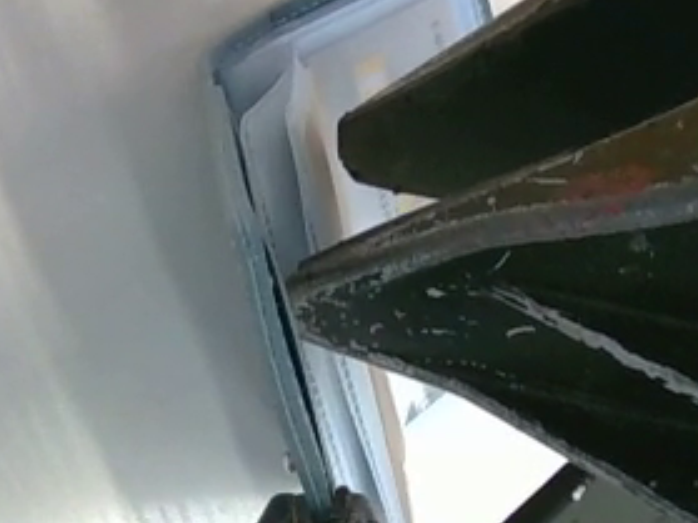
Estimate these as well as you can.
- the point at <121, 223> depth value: 18.0 cm
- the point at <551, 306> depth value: 12.5 cm
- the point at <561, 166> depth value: 11.7 cm
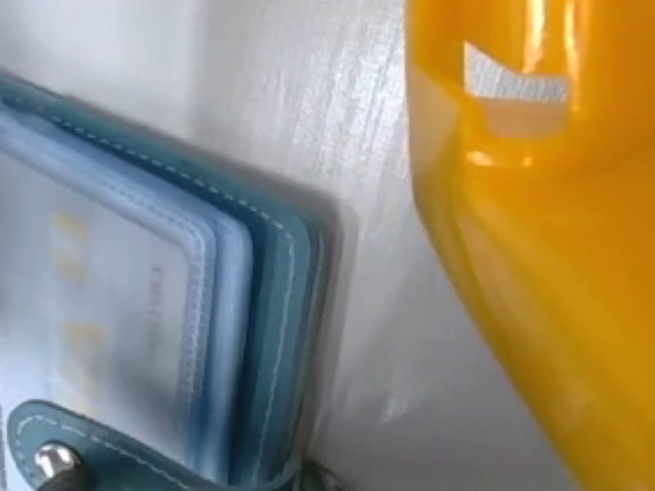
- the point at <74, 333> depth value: 15.5 cm
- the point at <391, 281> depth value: 12.6 cm
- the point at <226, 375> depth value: 13.6 cm
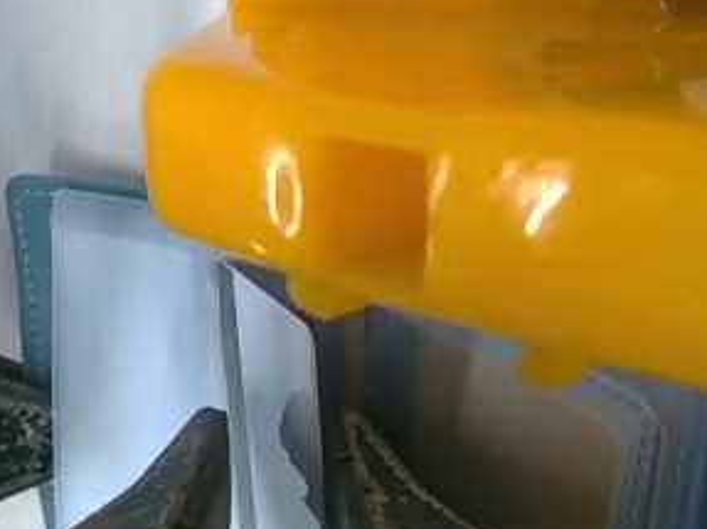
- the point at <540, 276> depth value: 5.4 cm
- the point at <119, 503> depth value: 10.1 cm
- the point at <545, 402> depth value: 13.3 cm
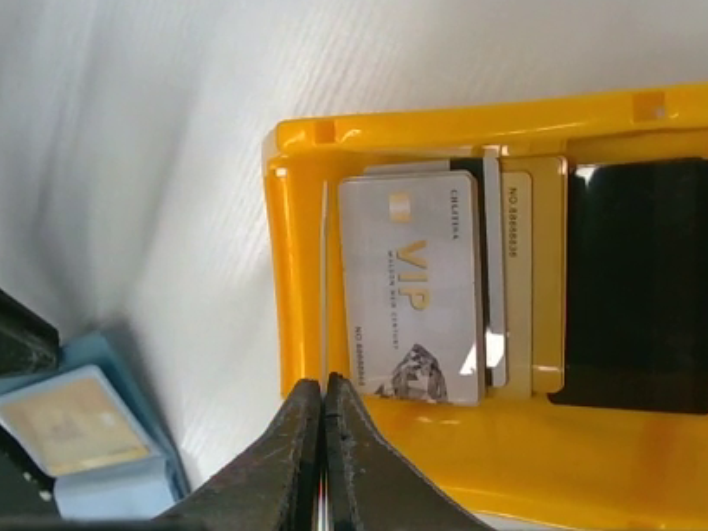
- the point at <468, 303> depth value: 25.3 cm
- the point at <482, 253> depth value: 25.2 cm
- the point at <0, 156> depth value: 38.6 cm
